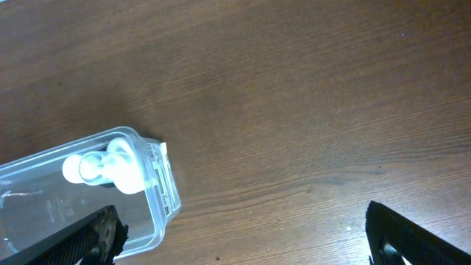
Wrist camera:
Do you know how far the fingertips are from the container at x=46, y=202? 0.406 meters.
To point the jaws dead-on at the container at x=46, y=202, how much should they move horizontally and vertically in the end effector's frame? Left by 0.292 meters / down by 0.182 meters.
